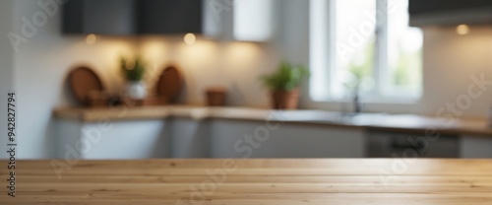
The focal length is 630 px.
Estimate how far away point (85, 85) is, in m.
4.793
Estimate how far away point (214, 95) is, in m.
4.988
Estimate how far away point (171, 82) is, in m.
5.238
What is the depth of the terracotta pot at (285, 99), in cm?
462.9
